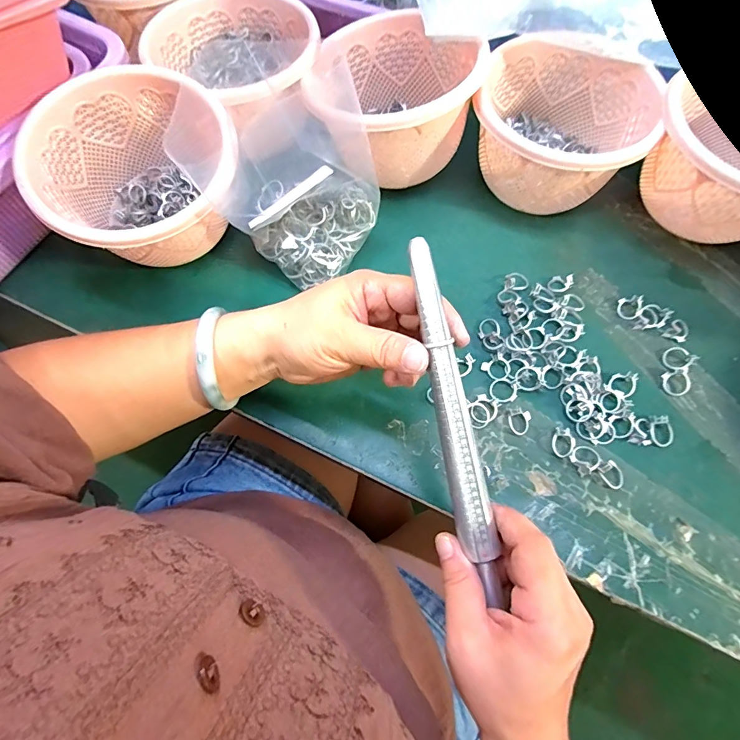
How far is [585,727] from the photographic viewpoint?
2.834 ft

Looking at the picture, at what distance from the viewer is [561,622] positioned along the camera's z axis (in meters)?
0.19

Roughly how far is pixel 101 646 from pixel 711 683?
119.0 centimetres

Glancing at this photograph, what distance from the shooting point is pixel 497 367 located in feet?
1.08

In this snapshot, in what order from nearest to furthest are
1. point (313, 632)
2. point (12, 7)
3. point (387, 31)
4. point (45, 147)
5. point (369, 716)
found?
point (369, 716) → point (313, 632) → point (12, 7) → point (45, 147) → point (387, 31)

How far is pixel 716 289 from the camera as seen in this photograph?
0.36m

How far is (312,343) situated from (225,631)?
142 mm

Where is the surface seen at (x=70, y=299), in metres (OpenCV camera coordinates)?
(-0.262, -0.062, 0.362)

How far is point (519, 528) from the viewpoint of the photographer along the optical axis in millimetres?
227

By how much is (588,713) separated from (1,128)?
1.30 metres

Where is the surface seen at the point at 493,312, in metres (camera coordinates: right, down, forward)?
(0.105, -0.049, 0.352)

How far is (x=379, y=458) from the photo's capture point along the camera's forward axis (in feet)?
1.01

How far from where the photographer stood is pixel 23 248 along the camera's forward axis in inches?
14.38

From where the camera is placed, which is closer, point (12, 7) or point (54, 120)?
point (12, 7)

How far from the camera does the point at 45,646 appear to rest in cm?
13.7

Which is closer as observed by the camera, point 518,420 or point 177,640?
point 177,640

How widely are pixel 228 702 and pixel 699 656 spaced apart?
112.1 centimetres

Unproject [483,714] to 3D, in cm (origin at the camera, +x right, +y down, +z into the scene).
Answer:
(5.7, 17.3, 20.7)

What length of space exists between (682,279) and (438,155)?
0.24 m

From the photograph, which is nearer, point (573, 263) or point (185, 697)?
point (185, 697)

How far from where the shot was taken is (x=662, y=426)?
1.024 feet

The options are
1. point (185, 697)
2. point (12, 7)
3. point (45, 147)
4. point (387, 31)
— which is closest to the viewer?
point (185, 697)

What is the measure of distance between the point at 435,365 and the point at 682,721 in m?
1.08
